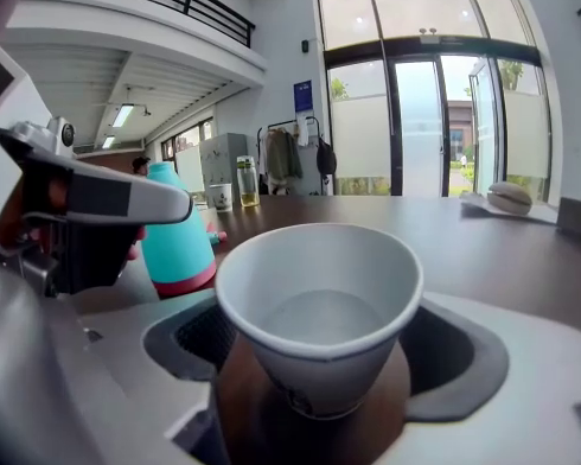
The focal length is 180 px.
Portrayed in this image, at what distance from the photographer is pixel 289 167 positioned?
98.51 inches

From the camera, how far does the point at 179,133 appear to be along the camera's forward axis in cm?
438.9

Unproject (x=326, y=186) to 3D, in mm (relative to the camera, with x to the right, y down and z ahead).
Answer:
(485, -614, 2308)

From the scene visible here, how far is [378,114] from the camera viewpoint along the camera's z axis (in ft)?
6.517

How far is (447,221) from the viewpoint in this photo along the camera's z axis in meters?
0.272

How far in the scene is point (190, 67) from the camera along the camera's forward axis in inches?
74.71

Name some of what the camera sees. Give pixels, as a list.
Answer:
- white paper cup (319, 307)

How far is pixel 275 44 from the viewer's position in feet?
6.509

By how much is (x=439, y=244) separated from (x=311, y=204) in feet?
1.284

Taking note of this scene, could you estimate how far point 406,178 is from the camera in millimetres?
2137

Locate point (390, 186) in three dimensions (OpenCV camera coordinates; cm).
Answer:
(146.6, -64.5, 229.7)

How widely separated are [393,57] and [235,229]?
9.861ft

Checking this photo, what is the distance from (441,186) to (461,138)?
84.0cm

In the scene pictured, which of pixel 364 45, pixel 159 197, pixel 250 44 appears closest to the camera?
pixel 159 197

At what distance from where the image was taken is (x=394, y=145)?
79.47 inches

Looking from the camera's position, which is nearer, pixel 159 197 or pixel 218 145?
pixel 159 197

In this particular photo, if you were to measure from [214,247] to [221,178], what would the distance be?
10.285ft
